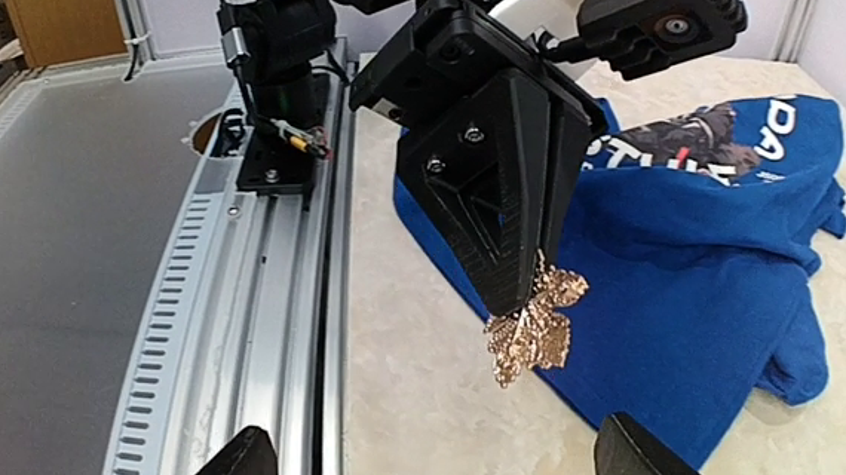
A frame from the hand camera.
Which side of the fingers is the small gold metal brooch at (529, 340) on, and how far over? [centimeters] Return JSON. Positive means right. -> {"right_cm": 2.9}
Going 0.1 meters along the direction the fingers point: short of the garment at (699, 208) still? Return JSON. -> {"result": true}
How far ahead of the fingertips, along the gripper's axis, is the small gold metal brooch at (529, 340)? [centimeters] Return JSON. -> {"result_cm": 4.6}
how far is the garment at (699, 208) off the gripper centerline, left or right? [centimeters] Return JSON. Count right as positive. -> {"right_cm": 19.4}
